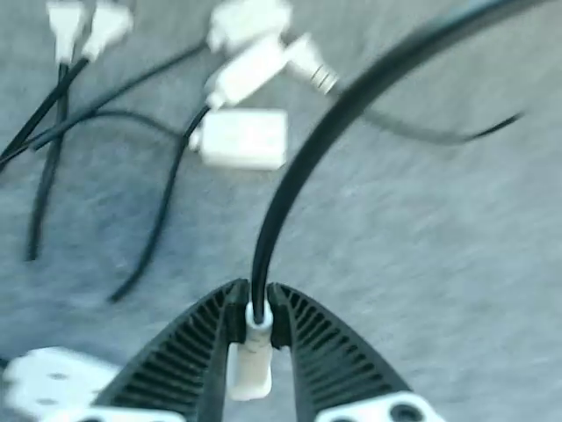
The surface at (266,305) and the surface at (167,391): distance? Approximately 4.3 centimeters.
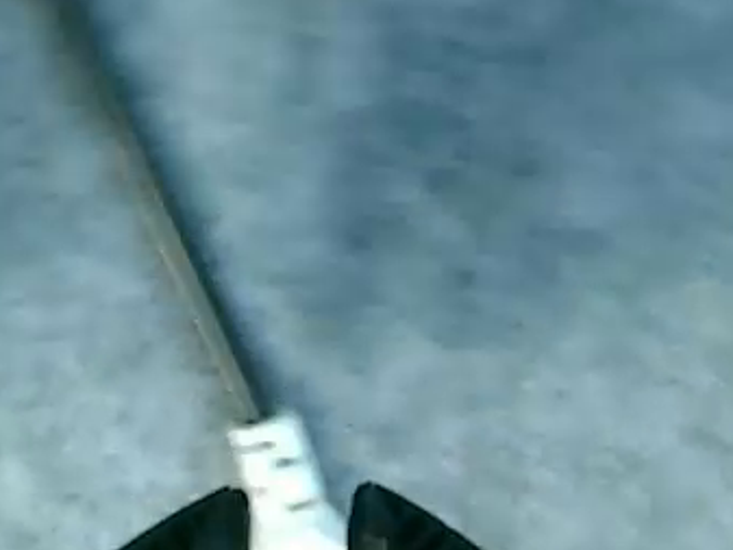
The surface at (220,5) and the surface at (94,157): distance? Approximately 2.7 centimeters.
